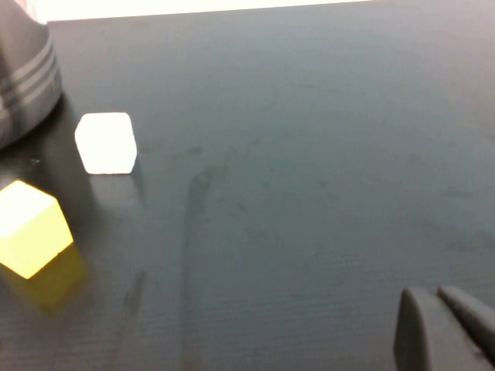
Question: If a robot asked for the rightmost of the white block at 107,142 and the yellow block at 31,227 picked the white block at 107,142, did it make a mistake?
Answer: no

Question: If the image centre were the origin and the x-axis pointed right, would the white block at 107,142's x value be negative or positive?
Answer: negative

Question: Starting from the centre of the picture, which direction leads toward the yellow block at 31,227, right or left?
Answer: left

Question: Suppose the wrist-camera picture is spun 180 degrees. Of the yellow block at 31,227 or the white block at 107,142, which ends up closer to the image's bottom?
Answer: the white block

